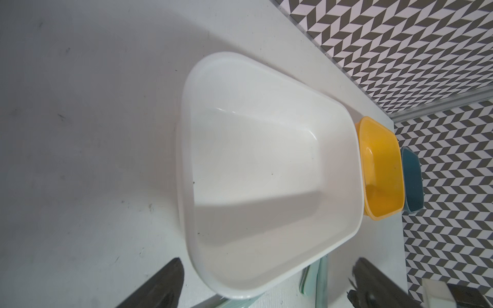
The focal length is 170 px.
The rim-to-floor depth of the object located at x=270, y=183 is 66 mm.
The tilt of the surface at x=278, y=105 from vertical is 3 degrees.
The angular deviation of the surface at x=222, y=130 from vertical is 90 degrees.
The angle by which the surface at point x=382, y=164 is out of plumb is 14 degrees.
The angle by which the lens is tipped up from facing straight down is 37 degrees.
